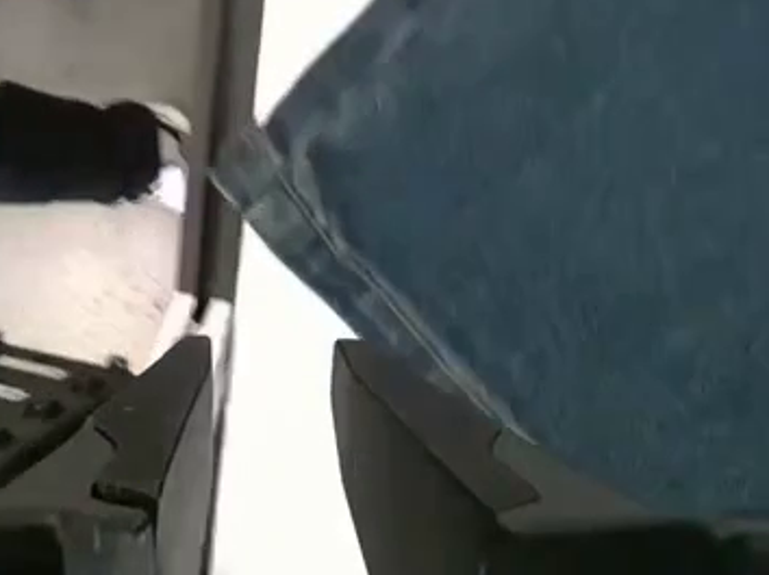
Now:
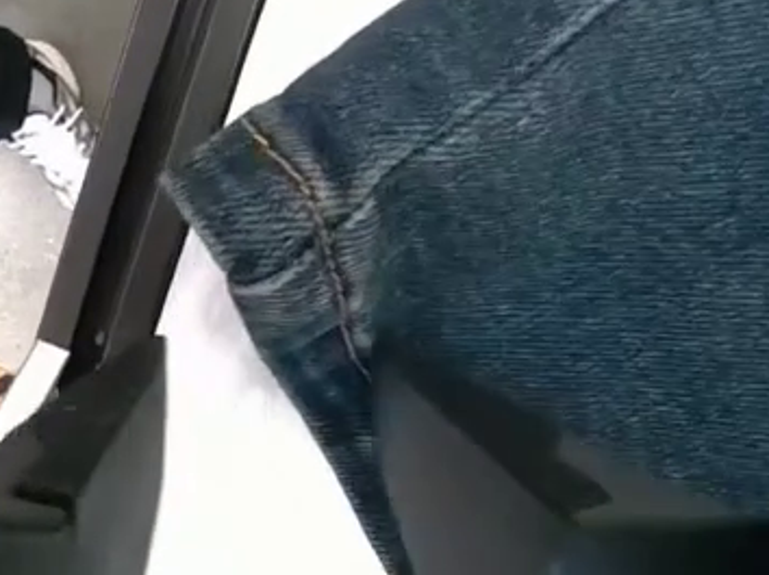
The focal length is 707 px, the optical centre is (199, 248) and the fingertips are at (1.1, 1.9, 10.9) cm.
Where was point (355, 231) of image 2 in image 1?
[300, 173]
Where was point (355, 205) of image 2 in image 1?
[296, 161]
